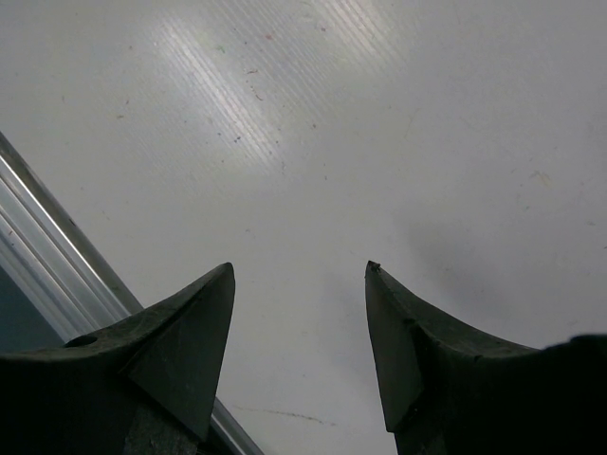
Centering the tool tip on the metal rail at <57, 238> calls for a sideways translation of 240 mm left.
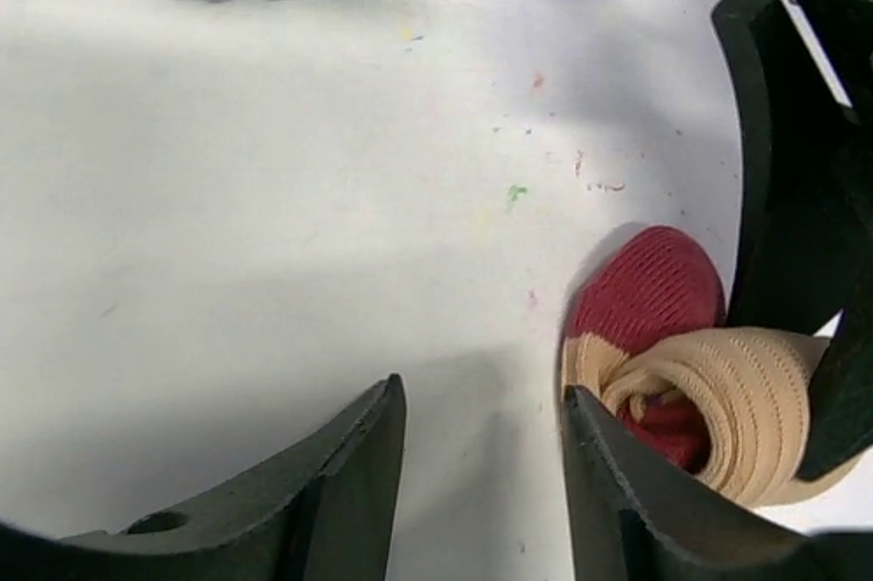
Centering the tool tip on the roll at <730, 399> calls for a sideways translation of 59 mm right.
